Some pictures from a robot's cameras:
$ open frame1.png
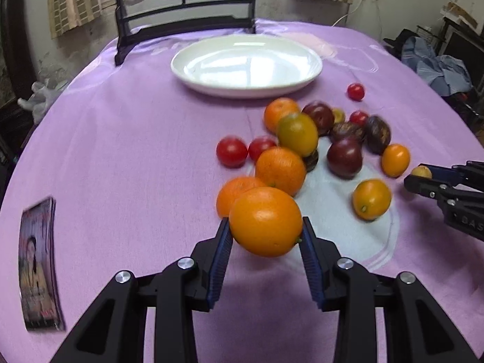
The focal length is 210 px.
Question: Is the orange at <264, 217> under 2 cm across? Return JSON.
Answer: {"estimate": false}

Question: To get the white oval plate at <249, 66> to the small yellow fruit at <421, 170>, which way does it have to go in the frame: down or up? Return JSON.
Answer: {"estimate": "down"}

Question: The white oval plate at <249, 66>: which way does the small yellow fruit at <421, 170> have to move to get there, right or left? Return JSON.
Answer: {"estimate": "left"}

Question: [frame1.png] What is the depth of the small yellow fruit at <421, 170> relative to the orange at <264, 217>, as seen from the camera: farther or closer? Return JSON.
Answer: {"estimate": "farther"}

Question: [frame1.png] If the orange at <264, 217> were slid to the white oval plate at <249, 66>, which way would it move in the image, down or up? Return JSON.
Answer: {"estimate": "up"}

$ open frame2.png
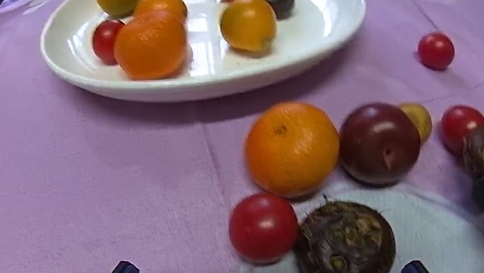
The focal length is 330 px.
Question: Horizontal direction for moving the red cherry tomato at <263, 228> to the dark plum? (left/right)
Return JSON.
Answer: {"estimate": "right"}

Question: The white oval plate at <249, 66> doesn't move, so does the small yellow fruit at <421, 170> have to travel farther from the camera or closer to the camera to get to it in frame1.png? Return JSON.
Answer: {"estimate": "farther"}

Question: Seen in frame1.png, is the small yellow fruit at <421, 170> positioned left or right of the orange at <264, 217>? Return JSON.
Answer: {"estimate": "right"}

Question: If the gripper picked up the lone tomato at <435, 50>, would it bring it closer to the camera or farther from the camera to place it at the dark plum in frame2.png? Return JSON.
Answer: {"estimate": "closer"}

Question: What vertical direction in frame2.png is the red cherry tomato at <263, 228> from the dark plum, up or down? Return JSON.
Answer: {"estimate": "down"}

